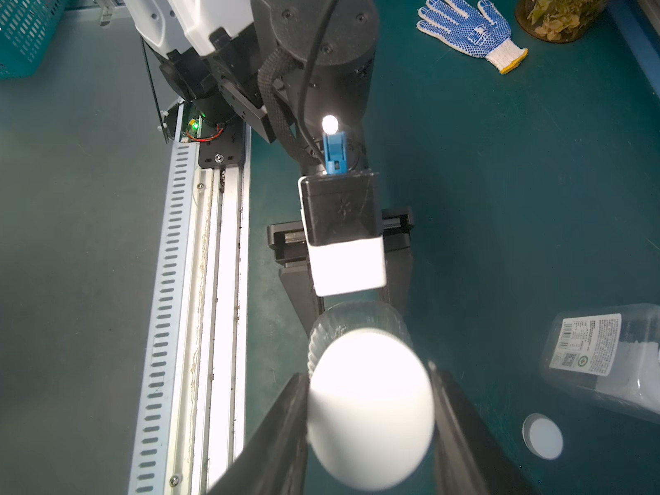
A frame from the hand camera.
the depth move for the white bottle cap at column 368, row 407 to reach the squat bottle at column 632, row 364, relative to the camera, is farther
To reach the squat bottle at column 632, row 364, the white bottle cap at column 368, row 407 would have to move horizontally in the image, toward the right.
